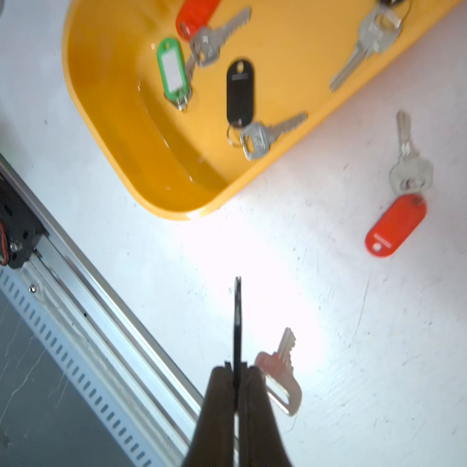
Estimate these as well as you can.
<question>What's the minimum gripper opening that fits around the red tag at pixel x=403, y=216? Use inches. Just the number.</question>
<answer>0.9</answer>
<question>What is the Euclidean distance between the black tag at pixel x=239, y=76 and the red tag at pixel x=403, y=216? Use inches. Just the number.</question>
<answer>6.2</answer>
